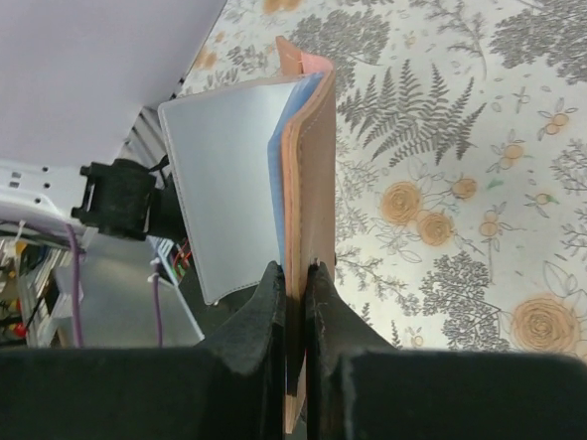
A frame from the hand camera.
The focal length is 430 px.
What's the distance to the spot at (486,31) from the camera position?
35.4 cm
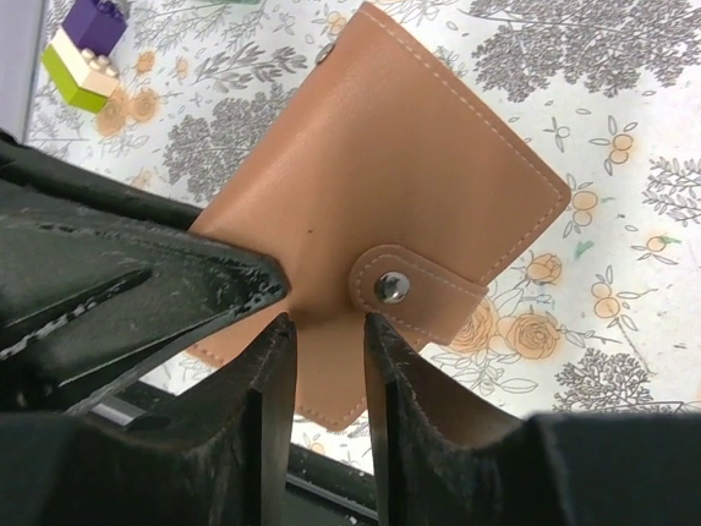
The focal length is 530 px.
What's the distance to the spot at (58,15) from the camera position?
50.9 cm
